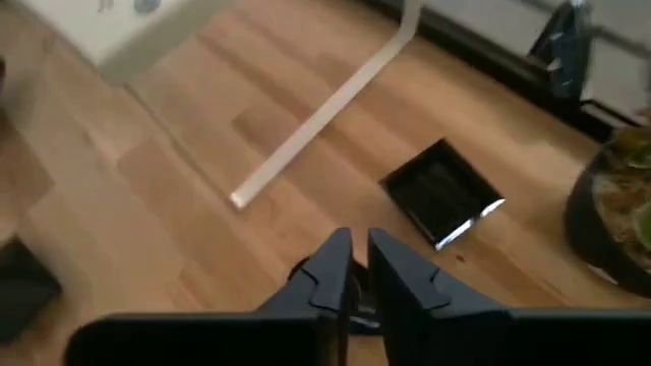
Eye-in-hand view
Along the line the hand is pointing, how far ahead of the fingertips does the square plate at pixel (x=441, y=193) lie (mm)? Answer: roughly 122 millimeters
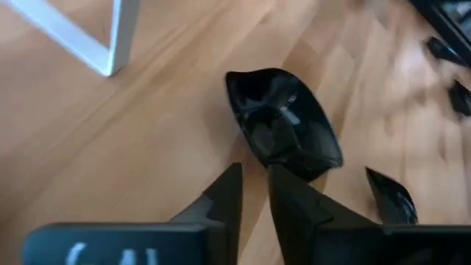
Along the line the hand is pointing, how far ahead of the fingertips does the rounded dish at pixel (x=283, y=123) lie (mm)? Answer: roughly 66 millimeters
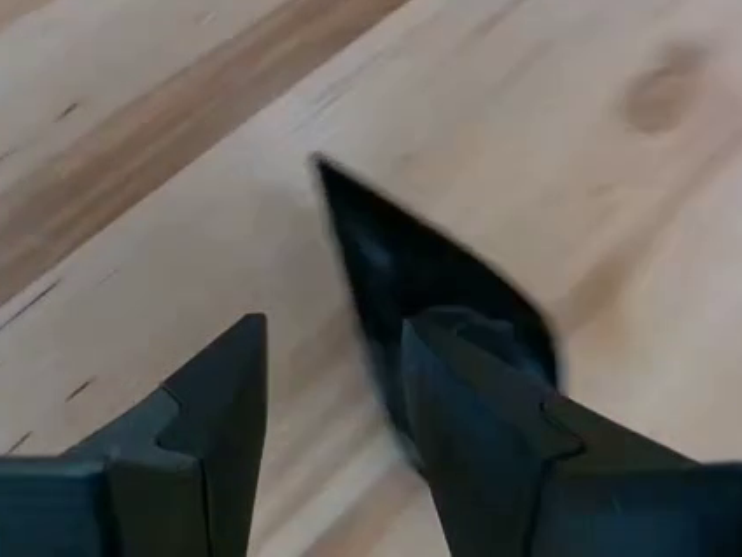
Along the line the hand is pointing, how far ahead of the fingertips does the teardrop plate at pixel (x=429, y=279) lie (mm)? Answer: roughly 16 millimeters
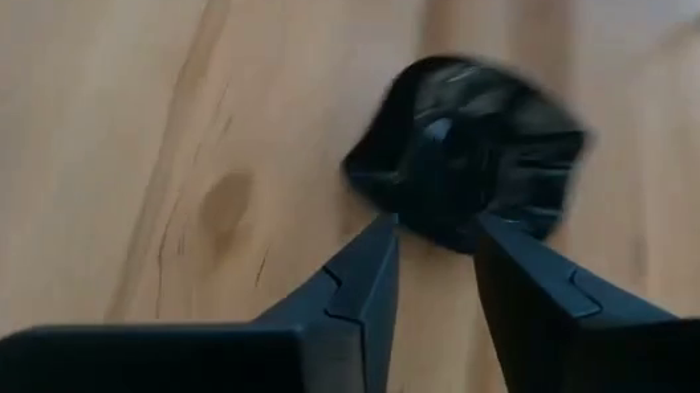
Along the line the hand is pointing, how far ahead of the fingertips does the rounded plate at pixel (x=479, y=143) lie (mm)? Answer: roughly 72 millimeters
